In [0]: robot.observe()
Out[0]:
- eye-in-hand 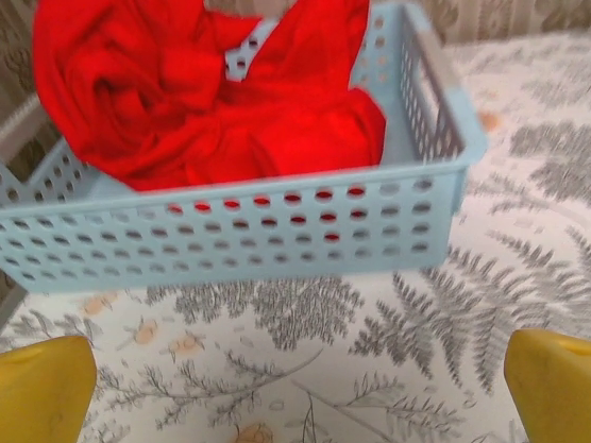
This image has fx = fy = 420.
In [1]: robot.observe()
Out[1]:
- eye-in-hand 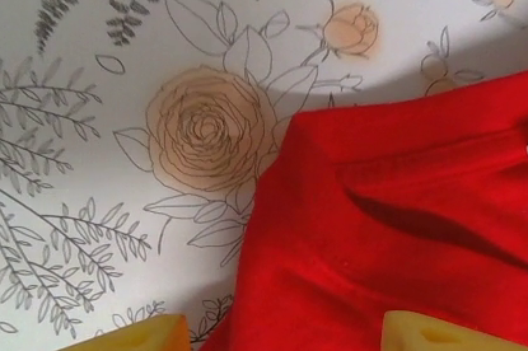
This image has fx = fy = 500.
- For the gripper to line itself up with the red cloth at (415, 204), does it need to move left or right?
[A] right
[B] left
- A
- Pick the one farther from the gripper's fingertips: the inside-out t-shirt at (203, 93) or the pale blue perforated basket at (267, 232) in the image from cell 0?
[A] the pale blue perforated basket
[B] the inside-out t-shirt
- B
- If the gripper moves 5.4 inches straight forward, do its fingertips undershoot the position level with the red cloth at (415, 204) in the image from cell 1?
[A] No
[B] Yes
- A
